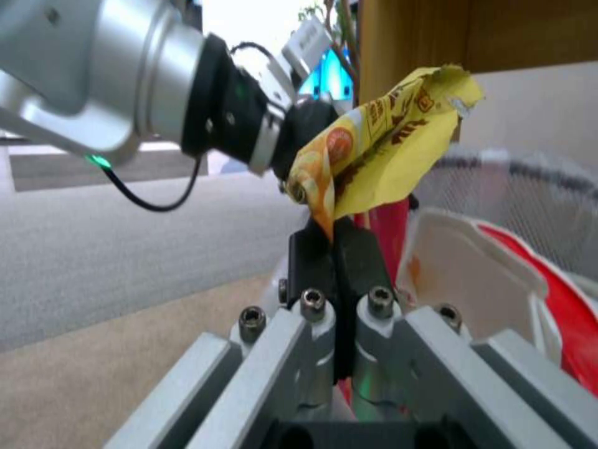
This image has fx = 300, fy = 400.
### The spot at 333,208 — depth?
Options: 122 millimeters | 34 millimeters | 65 millimeters | 232 millimeters
122 millimeters

### The spot at 340,146 — depth?
Options: 128 millimeters | 188 millimeters
128 millimeters

### The spot at 342,184 — depth?
Options: 71 millimeters | 135 millimeters
135 millimeters

### The spot at 340,237 — depth?
Options: 227 millimeters | 123 millimeters
123 millimeters

### How long would a straight line from the spot at 340,237 to the spot at 340,146 be?
Options: 29 millimeters | 64 millimeters | 141 millimeters | 308 millimeters
29 millimeters

### How far does the spot at 342,184 sit from the spot at 333,208? No need to be exact.
16 millimeters

